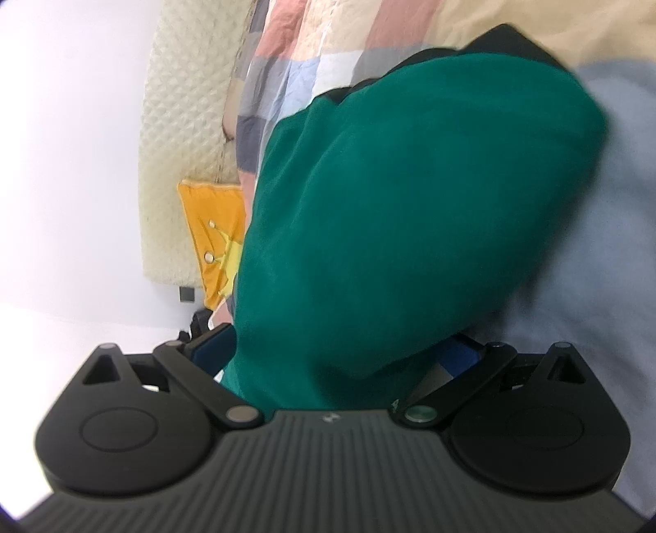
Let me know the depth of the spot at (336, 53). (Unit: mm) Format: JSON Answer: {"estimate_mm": 381}
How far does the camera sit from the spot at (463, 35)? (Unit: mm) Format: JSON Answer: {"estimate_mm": 138}
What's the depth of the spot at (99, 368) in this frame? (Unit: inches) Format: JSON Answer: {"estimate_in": 2.5}
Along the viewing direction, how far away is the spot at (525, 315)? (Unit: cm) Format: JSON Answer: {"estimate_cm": 10.4}
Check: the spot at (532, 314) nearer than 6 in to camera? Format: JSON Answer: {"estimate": true}
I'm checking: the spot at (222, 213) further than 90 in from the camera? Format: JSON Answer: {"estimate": false}
